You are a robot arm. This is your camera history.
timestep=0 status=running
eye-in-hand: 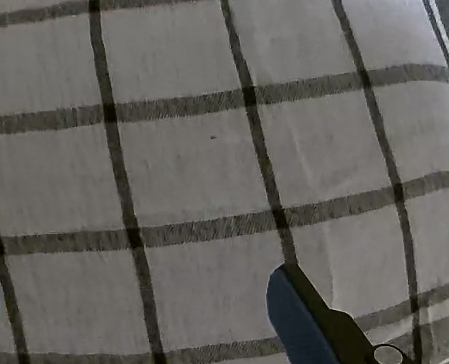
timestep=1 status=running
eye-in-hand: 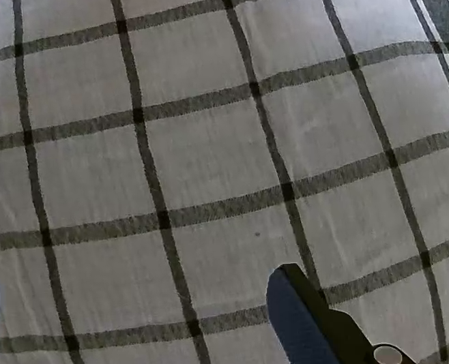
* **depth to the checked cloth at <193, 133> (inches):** 8
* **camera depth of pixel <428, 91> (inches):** 8
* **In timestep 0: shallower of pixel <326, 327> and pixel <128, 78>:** pixel <326, 327>
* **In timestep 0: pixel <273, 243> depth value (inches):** 7
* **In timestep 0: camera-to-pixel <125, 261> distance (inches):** 6
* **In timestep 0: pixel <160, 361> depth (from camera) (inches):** 6
